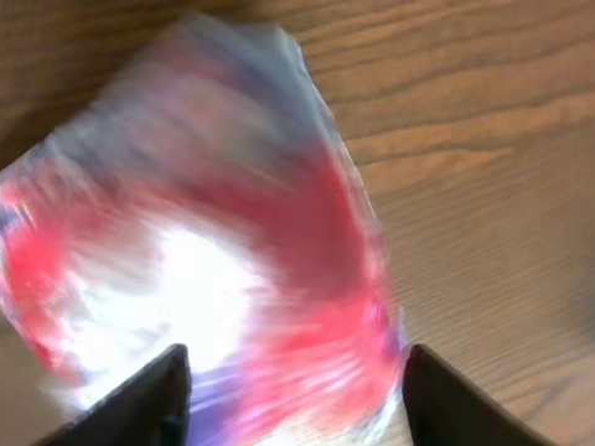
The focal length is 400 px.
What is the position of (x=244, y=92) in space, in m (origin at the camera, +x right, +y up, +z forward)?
(-0.024, 0.059, 0.181)

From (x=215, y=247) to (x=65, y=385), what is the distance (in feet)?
0.33

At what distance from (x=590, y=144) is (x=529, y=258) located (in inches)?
3.04

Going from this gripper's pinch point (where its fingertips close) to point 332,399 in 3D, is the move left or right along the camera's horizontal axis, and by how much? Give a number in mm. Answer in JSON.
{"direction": "right", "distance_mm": 22}

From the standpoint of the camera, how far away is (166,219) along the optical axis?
18.3 centimetres

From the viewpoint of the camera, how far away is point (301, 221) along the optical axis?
20.3 cm

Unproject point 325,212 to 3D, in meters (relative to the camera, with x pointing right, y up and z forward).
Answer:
(0.014, 0.005, 0.206)

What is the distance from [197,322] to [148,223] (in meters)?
0.06

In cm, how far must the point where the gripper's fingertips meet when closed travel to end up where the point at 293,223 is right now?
11.2

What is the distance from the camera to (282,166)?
0.19 m

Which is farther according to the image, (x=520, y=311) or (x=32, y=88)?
(x=520, y=311)

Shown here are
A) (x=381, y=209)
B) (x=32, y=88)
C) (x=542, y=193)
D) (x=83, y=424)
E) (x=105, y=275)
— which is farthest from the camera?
(x=542, y=193)

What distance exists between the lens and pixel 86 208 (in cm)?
17.2

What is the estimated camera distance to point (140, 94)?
17.0 centimetres

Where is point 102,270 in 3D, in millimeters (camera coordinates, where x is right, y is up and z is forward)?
(-88, -22, 181)

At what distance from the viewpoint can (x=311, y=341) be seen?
0.729 feet

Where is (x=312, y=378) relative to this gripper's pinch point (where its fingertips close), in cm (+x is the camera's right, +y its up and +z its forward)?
(1.0, -5.6, 13.5)

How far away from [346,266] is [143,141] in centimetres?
11.9

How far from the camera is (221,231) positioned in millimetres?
191

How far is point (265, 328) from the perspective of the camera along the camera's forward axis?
21.2cm

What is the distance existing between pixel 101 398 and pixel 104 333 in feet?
0.11

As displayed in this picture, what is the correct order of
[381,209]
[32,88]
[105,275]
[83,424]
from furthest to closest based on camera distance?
[381,209] > [105,275] > [32,88] > [83,424]

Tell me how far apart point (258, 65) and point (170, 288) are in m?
0.11

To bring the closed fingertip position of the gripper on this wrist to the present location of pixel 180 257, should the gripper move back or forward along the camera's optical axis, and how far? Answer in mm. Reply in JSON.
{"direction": "forward", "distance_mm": 94}

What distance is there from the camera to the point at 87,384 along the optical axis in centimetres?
19.4

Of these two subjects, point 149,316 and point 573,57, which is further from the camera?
point 573,57

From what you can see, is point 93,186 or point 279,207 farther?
point 279,207
